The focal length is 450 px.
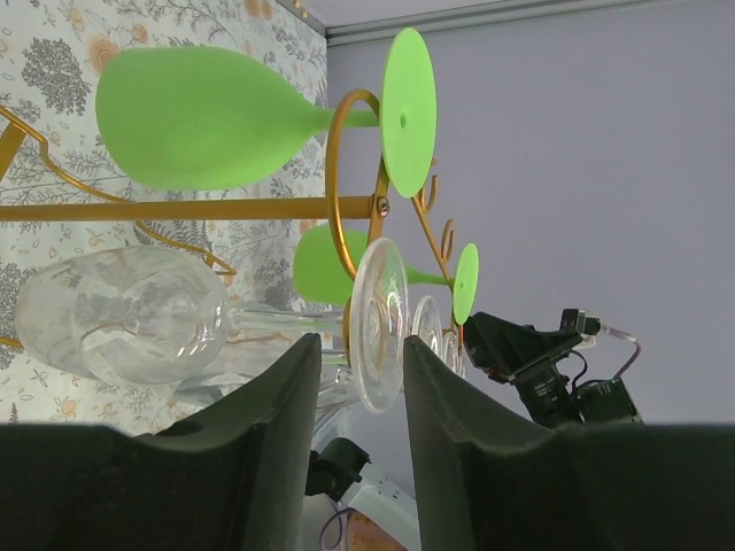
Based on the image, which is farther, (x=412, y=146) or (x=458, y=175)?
(x=458, y=175)

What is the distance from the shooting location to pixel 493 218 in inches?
34.55

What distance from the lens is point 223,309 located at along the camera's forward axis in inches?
8.27

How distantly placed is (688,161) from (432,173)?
0.442 m

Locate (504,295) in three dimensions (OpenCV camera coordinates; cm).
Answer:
(26.9, 2.8, 89.4)

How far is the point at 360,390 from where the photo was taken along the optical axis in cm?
16.0

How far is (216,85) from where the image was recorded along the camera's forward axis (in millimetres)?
223

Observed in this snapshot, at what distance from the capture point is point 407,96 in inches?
8.25

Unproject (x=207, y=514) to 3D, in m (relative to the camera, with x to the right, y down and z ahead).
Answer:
(-0.018, 0.026, 0.050)

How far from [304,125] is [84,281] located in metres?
0.130

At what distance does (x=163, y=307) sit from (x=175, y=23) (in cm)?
45.4

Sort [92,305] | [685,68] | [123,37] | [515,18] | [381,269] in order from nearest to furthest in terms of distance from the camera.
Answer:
[381,269], [92,305], [123,37], [685,68], [515,18]

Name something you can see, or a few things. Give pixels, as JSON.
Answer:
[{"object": "clear wine glass", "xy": [126, 316]}]

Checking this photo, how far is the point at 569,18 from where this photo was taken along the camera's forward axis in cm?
77.6

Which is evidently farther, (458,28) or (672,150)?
(458,28)

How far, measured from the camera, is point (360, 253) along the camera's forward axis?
1.425 ft

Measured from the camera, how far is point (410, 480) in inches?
40.94

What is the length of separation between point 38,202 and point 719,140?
3.082 feet
